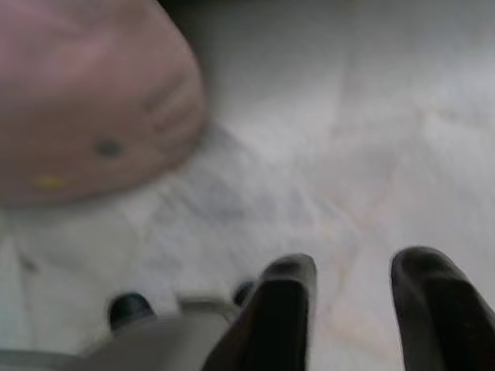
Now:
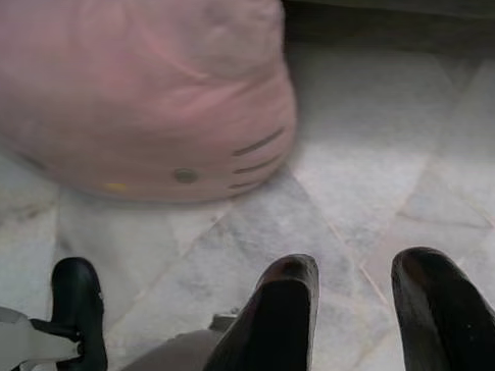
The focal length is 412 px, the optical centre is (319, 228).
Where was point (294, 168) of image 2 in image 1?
[220, 122]
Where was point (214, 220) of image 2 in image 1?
[162, 195]
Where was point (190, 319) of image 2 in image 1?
[169, 296]
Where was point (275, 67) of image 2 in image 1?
[145, 5]
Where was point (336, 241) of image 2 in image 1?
[282, 176]
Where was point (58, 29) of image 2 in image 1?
out of view
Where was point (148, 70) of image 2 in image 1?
[17, 33]
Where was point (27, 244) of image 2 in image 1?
out of view
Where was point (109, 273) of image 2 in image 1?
[79, 278]
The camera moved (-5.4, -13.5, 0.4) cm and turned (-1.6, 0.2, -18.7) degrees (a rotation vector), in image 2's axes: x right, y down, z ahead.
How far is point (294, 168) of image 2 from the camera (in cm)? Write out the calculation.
Match in image 1: (220, 122)
Lens distortion: small
With the camera's turn undone = (220, 122) rotated by (1.6, -0.2, 18.7) degrees = (259, 83)
Parallax in y = 83 − 168 = -85 px
Pixels from centre = 83 − 228 = -145 px
Depth = (focal length × move down − pixels from centre × move ahead) / parallax = (412 × (-13.5) − (-145) × 0.4) / (-85) = (-5562 − (-58)) / (-85) = -5504 / (-85) = 64.8 cm
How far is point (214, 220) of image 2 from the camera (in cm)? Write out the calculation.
Match in image 1: (162, 195)
Lens distortion: small
With the camera's turn undone = (162, 195) rotated by (1.6, -0.2, 18.7) degrees = (181, 134)
Parallax in y = 134 − 220 = -86 px
Pixels from centre = 134 − 228 = -94 px
Depth = (focal length × move down − pixels from centre × move ahead) / parallax = (412 × (-13.5) − (-94) × 0.4) / (-86) = (-5562 − (-37.6)) / (-86) = -5524.4 / (-86) = 64.2 cm
